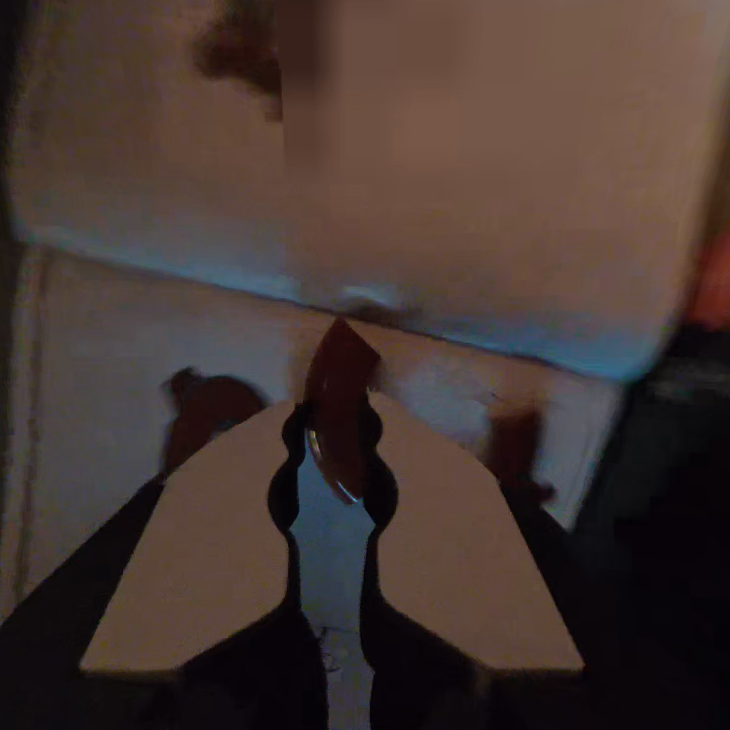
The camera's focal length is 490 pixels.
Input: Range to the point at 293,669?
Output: It's about 15.1 centimetres away.
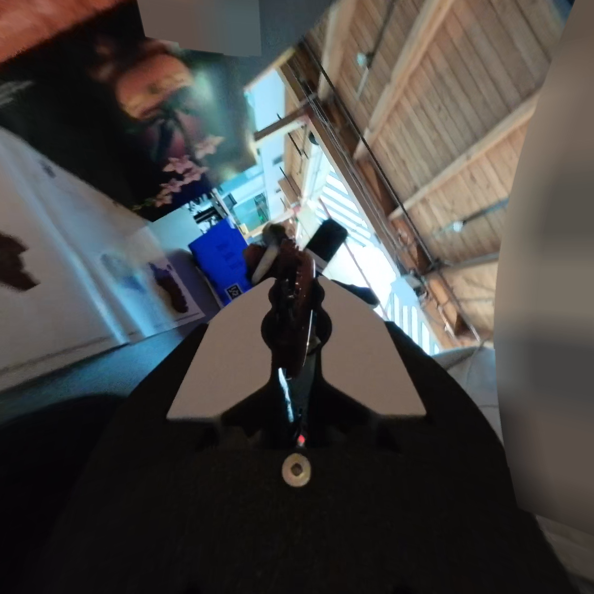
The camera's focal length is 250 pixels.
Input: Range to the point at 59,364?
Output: It's about 11.8 centimetres away.
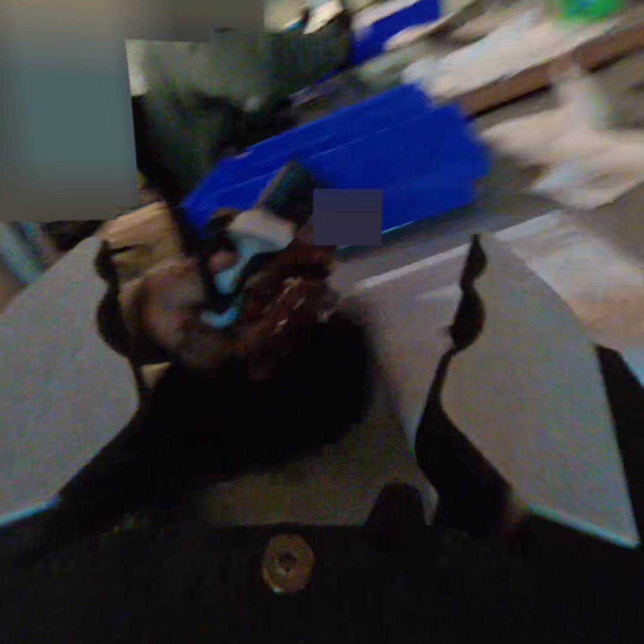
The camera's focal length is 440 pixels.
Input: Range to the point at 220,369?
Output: It's about 31.7 centimetres away.
